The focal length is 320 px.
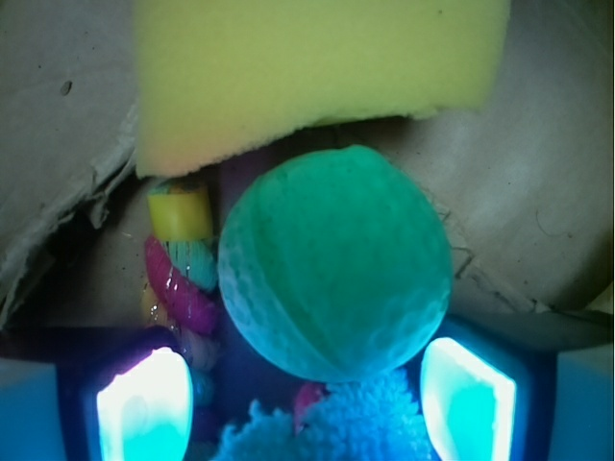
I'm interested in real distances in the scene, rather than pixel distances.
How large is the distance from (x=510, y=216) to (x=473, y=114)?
1.05 inches

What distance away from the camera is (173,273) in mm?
64

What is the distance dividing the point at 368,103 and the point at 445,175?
0.038 metres

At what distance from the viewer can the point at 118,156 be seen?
0.198 feet

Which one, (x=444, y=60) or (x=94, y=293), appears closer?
(x=444, y=60)

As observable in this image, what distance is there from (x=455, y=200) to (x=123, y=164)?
7.4 centimetres

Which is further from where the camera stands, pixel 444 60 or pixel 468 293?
pixel 468 293

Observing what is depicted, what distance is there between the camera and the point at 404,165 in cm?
7.4

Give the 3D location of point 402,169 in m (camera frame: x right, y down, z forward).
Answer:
(0.026, -0.015, 0.074)

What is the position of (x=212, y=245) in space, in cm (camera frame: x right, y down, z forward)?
(-1.7, 0.2, 6.7)

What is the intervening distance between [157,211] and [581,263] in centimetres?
10.5

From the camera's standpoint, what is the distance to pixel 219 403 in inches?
2.96

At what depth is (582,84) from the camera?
0.070 m

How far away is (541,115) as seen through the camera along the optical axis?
0.072 metres

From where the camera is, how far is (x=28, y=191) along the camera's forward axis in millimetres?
67

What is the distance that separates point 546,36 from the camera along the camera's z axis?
0.226 feet

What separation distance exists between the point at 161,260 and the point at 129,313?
0.020 meters

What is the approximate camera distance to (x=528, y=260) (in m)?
0.078

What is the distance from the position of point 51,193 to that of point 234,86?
0.178 feet

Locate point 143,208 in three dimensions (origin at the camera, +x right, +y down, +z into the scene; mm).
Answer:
(-33, -6, 70)
